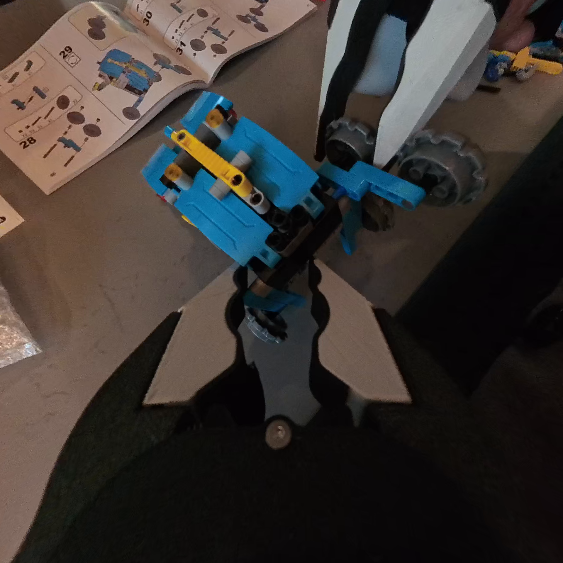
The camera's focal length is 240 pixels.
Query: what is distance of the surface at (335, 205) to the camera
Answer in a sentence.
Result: The camera sees the surface at (335, 205) at a depth of 0.12 m.
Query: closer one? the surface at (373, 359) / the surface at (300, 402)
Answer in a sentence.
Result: Comparing the surface at (373, 359) with the surface at (300, 402), the nearer to the camera is the surface at (373, 359).
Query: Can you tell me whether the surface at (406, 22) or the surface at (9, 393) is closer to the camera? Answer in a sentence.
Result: Of the surface at (406, 22) and the surface at (9, 393), nearest the camera position is the surface at (406, 22).
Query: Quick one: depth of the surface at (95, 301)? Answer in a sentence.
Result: In camera coordinates, the surface at (95, 301) has a depth of 0.19 m.
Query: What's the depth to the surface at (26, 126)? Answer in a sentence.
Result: The surface at (26, 126) appears at a camera distance of 0.21 m.
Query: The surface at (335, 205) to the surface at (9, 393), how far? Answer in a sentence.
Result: A straight line from the surface at (335, 205) to the surface at (9, 393) would be 0.26 m long.
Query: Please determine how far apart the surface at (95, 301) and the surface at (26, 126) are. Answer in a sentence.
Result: As the crow flies, the surface at (95, 301) to the surface at (26, 126) is 0.18 m.
